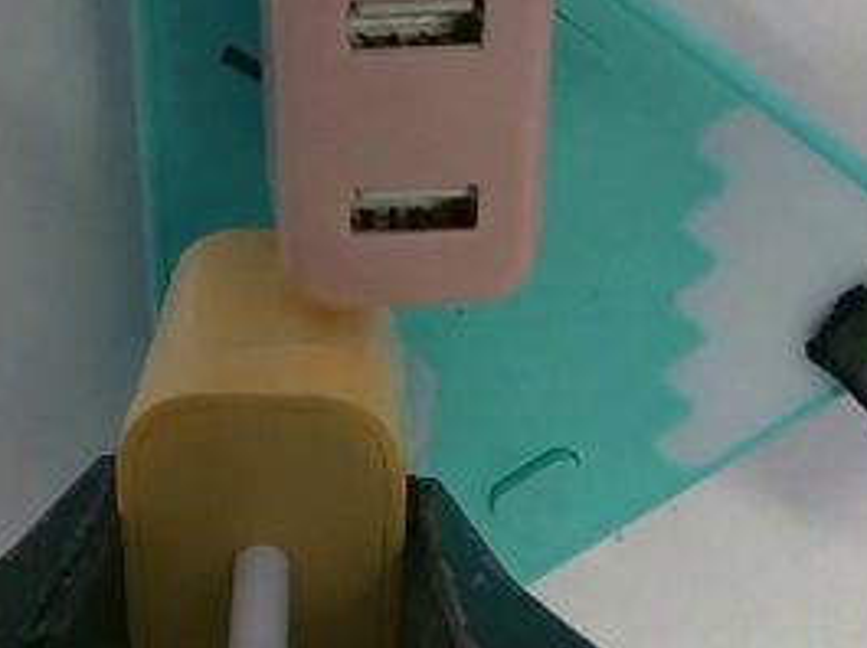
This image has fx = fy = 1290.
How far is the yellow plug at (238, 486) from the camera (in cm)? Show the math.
Real size: about 2.7 cm
Opposite edges: (119, 486), (404, 486)
Size in pixels = 404 - 119 = 285 px
Distance from the camera = focal length * real size / size in pixels = 1290 * 2.7 / 285 = 12.2 cm
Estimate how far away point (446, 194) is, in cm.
12.8
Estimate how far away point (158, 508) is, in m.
0.124
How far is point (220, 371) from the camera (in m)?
0.123
